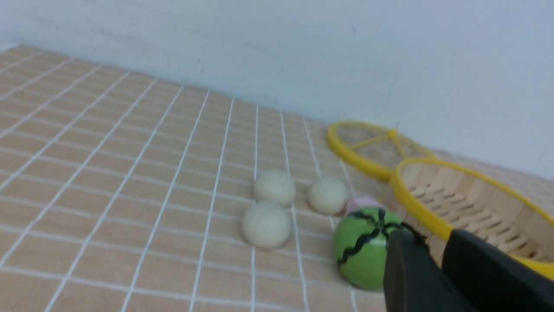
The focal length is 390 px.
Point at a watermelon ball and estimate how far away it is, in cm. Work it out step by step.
Position in the image: (366, 226)
Edges: (349, 281), (381, 207)
Span in the image = √((381 − 349)² + (281 − 207)²) = 81 px
Physical span ≈ 7.6 cm
Distance = focal length × physical span / span in the image = 390 × 7.6 / 81 = 36.6 cm
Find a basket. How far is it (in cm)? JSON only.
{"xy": [445, 198], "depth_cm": 55.6}
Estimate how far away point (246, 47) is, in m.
0.72
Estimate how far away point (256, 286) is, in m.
0.34
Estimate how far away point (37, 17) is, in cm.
68.4
